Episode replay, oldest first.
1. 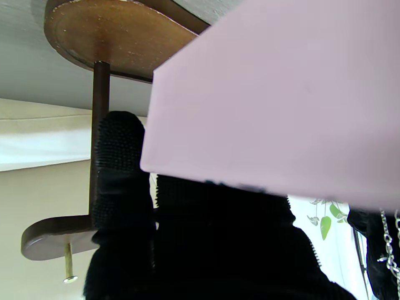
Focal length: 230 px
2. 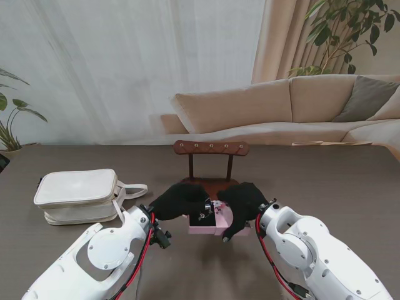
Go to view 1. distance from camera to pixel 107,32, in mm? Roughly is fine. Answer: 184 millimeters.
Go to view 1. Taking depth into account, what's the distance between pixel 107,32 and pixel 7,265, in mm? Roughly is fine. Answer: 346 millimeters.
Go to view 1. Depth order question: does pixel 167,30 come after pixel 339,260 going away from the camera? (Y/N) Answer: N.
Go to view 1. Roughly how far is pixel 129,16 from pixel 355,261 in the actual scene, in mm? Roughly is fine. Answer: 1217 millimeters.
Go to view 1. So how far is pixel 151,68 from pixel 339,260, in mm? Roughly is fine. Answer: 1036 millimeters.
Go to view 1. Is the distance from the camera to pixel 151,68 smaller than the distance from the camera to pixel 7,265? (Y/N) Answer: Y.
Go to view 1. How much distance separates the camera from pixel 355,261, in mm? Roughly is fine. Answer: 944 millimeters.
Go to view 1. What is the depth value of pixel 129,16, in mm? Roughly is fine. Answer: 165 millimeters.
